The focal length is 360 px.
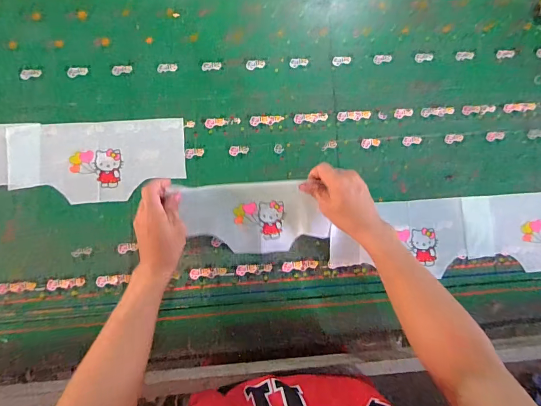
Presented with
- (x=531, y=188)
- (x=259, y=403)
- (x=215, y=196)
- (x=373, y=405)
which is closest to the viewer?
(x=373, y=405)

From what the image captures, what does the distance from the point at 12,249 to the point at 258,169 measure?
42.5cm

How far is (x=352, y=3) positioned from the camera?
0.653 meters

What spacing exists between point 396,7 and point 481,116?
0.249 meters

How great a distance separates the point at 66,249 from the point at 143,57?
351 millimetres

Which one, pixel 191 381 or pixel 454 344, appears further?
pixel 191 381

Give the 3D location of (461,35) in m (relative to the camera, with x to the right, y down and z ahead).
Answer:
(0.345, -0.302, 0.649)

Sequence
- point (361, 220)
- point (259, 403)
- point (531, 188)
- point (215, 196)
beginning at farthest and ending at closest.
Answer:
point (531, 188), point (215, 196), point (361, 220), point (259, 403)

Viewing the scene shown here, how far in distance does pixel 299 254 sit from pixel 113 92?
1.389 ft

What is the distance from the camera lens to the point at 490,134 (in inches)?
25.25

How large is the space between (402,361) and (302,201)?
0.299m

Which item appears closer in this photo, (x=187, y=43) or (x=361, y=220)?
(x=361, y=220)

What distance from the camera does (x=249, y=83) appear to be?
63.7 cm

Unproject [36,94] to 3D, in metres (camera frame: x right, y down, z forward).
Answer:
(-0.397, -0.184, 0.626)

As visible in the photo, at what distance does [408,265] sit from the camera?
1.612 ft

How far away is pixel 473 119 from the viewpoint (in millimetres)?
639

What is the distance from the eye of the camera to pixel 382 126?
63.7cm

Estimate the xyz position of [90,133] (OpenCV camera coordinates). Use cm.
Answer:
(-30.0, -11.5, 61.4)

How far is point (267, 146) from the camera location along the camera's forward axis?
0.627 meters

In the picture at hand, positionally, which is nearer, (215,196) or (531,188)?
(215,196)

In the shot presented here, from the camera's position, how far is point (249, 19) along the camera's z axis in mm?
649

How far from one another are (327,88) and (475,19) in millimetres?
302

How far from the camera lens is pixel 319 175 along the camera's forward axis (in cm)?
54.8
